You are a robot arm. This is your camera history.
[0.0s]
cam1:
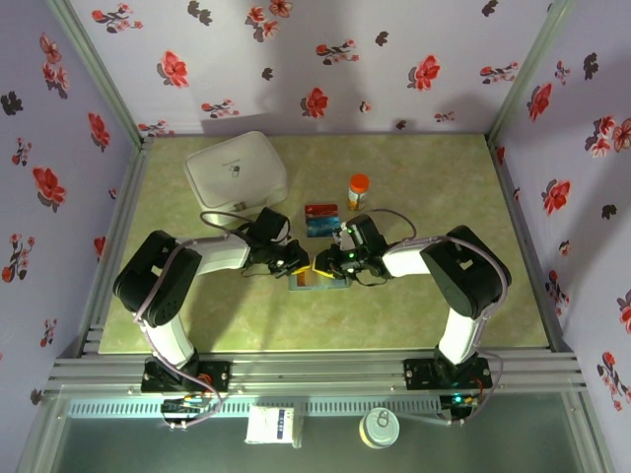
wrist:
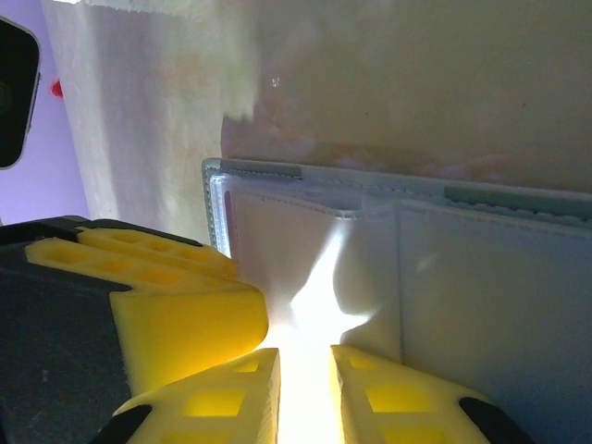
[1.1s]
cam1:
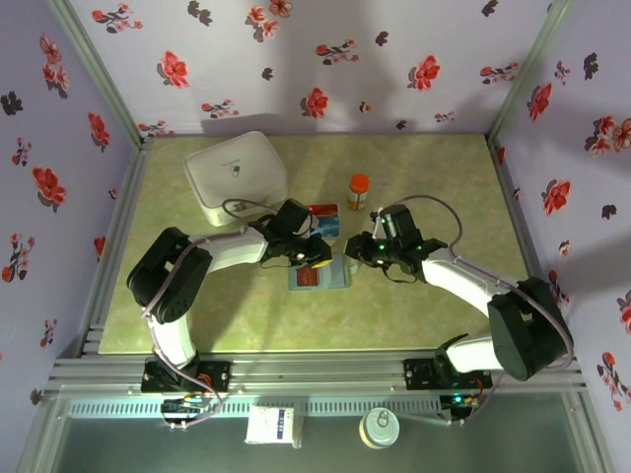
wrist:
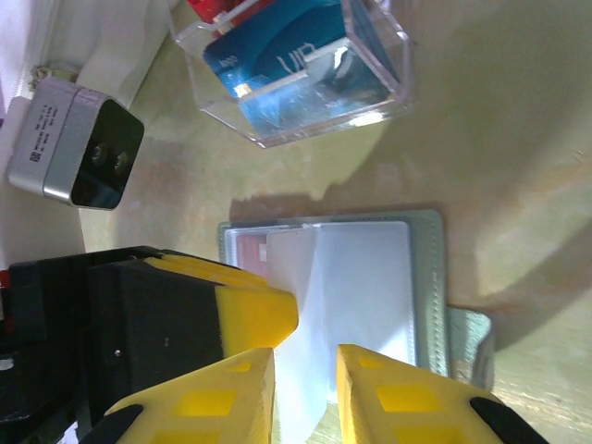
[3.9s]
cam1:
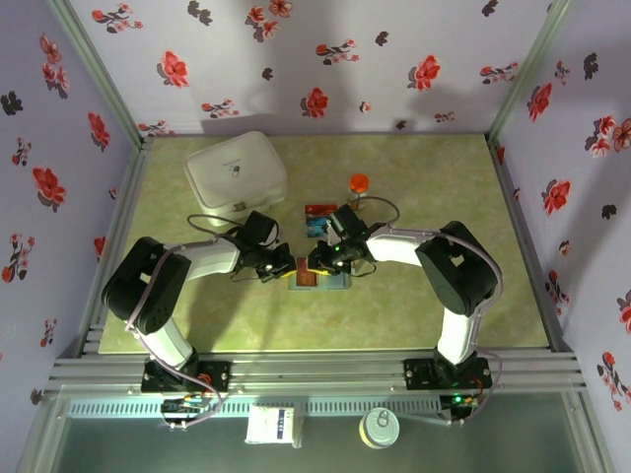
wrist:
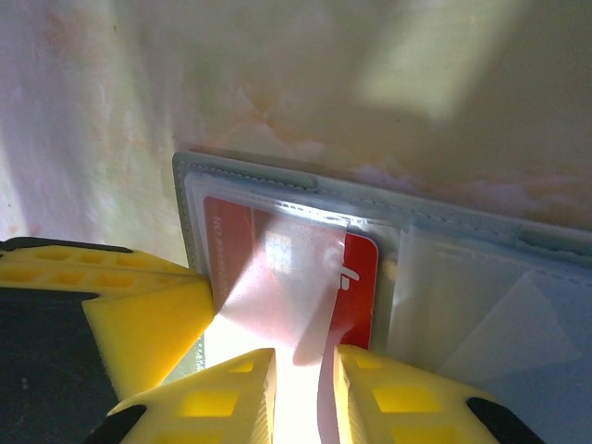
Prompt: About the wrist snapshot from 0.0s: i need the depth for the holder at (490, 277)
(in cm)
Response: 6.1 cm

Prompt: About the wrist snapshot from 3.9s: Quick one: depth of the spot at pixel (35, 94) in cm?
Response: 18.9 cm

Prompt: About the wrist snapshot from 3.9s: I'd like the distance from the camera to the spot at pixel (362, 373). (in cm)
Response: 7.4 cm

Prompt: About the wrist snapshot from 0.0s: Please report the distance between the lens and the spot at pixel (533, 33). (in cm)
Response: 5.2 cm

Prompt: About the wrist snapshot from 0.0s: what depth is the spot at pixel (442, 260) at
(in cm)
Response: 6.8 cm

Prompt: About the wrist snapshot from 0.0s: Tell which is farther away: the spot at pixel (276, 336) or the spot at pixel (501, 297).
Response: the spot at pixel (276, 336)

